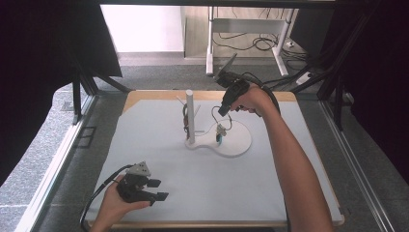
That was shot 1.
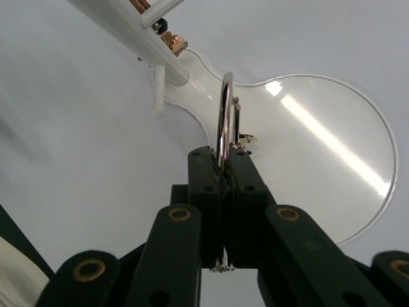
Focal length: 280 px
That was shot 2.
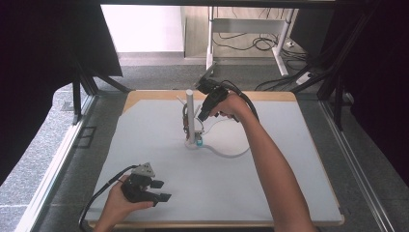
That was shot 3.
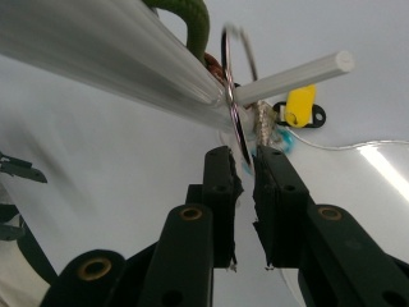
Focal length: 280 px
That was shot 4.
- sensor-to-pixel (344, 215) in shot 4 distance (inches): 2.6
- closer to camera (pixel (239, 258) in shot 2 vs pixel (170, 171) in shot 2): pixel (239, 258) in shot 2
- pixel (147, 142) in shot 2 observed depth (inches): 11.9
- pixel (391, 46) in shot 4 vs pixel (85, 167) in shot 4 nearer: pixel (391, 46) in shot 4
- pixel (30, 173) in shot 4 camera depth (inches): 10.6
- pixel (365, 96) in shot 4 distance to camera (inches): 8.8
